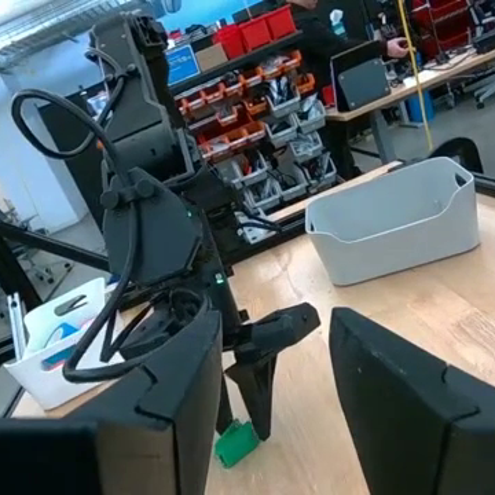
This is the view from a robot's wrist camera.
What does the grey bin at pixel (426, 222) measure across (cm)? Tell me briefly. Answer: 17.9 cm, roughly.
